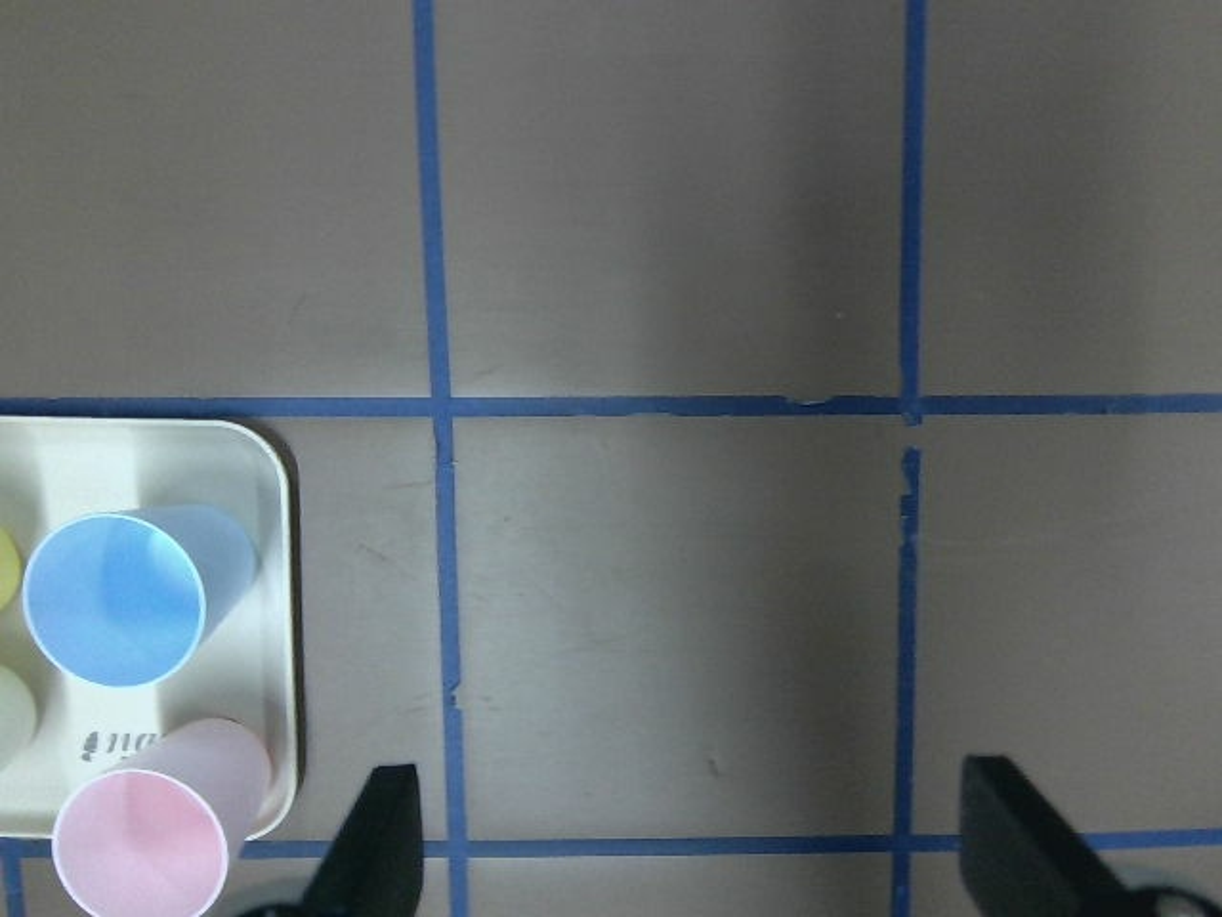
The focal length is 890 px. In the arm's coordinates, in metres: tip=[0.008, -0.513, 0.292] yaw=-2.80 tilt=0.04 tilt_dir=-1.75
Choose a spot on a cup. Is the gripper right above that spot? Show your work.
Cup: pixel (125, 591)
Where the gripper would land: (632, 528)
Offset right in the image ≈ -0.247 m
Offset up in the image ≈ -0.020 m
Image right, in the arm's axes = (cos(yaw), sin(yaw)) = (cos(-2.80), sin(-2.80)) = (-0.942, -0.335)
Image up, in the arm's axes = (-sin(yaw), cos(yaw)) = (0.335, -0.942)
Move = offset right * image right + offset up * image up = -0.247 * (-0.942, -0.335) + (-0.020) * (0.335, -0.942) = (0.226, 0.102) m
New position = tip + move = (0.008, -0.513) + (0.226, 0.102) = (0.234, -0.411) m
Length of the move = sqrt(0.226^2 + 0.102^2) = 0.248 m
Lined up (within 0.02 m)? 0.248 >= 0.02, so no
